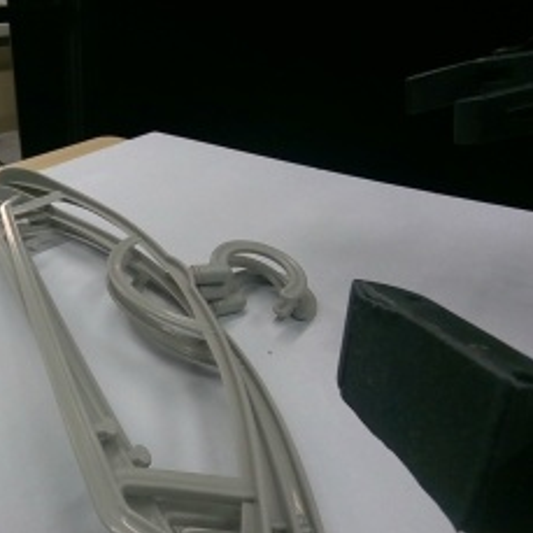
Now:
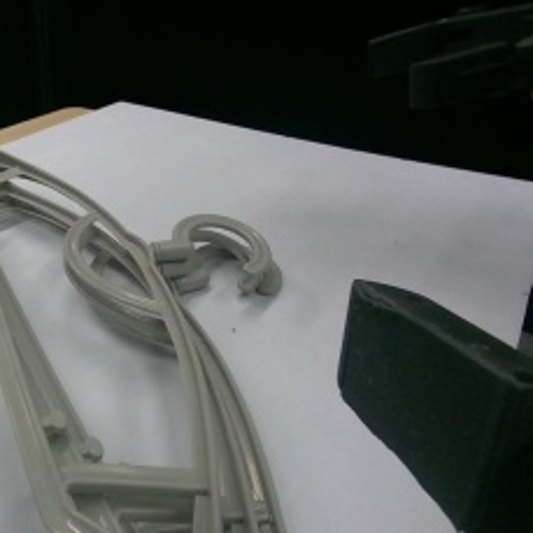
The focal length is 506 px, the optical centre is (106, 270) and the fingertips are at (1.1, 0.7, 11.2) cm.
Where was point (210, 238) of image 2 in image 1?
[246, 264]
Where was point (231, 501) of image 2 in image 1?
[275, 512]
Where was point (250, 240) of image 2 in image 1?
[285, 267]
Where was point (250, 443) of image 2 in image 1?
[290, 459]
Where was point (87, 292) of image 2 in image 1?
[129, 310]
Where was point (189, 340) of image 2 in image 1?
[231, 358]
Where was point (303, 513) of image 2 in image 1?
[344, 529]
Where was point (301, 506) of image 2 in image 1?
[341, 523]
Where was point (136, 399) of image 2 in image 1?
[176, 414]
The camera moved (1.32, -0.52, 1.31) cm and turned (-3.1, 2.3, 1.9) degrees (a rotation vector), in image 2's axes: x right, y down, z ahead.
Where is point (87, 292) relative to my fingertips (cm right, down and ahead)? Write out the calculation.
In image 1: (129, 310)
Lens distortion: small
With the camera's turn undone = (129, 310) rotated by (3.1, -2.3, -1.9) degrees = (109, 282)
Shift in x = 109 - 87 = 22 px
Pixels from centre = 109 - 106 = 3 px
Depth = (focal length * move right - pixels from centre * move ahead) / shift = (506 * 1.32 - 3 * 1.31) / 22 = (667.92 - 3.93) / 22 = 663.99 / 22 = 30.2 cm
Right of the camera = (x - centre x) * depth / focal length = (87 - 106) * 30.2 / 506 = -1.1 cm
Down from the camera = (y - centre y) * depth / focal length = (292 - 270) * 30.2 / 506 = 1.3 cm
Offset = (right, down, depth) - fingertips = (-1.1, 1.3, 30.2) - (1.1, 0.7, 11.2) = (-2.2, 0.6, 19.0) cm
If I closed now, would that point be between the fingertips? no
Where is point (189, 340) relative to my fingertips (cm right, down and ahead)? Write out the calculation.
In image 1: (231, 358)
Lens distortion: small
With the camera's turn undone = (231, 358) rotated by (3.1, -2.3, -1.9) degrees = (211, 326)
Shift in x = 211 - 189 = 22 px
Pixels from centre = 211 - 106 = 105 px
Depth = (focal length * move right - pixels from centre * move ahead) / shift = (506 * 1.32 - 105 * 1.31) / 22 = (667.92 - 137.55) / 22 = 530.37 / 22 = 24.1 cm
Right of the camera = (x - centre x) * depth / focal length = (189 - 106) * 24.1 / 506 = 4.0 cm
Down from the camera = (y - centre y) * depth / focal length = (340 - 270) * 24.1 / 506 = 3.3 cm
Offset = (right, down, depth) - fingertips = (4.0, 3.3, 24.1) - (1.1, 0.7, 11.2) = (2.9, 2.6, 12.9) cm
If I closed now, would that point be between the fingertips? no
